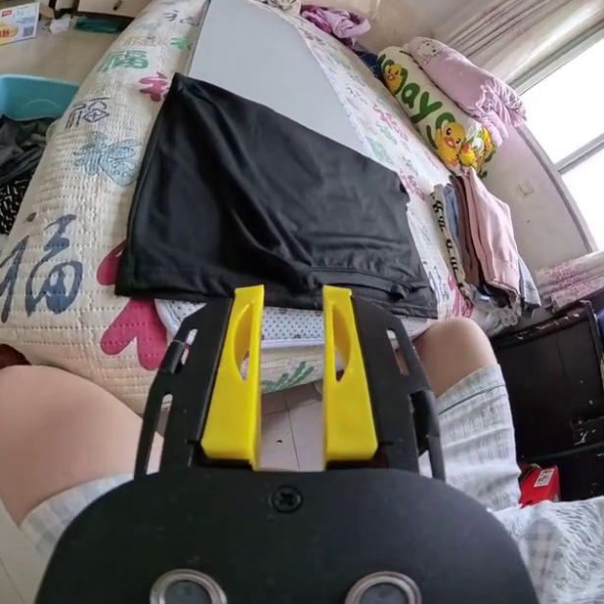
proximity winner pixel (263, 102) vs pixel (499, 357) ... Pixel (263, 102).
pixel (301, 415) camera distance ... 0.849m.
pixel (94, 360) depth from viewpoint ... 0.189m.
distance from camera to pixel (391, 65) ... 1.322m.
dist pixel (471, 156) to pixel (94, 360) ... 1.784m.
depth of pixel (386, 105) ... 1.136m.
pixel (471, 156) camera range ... 1.250m.
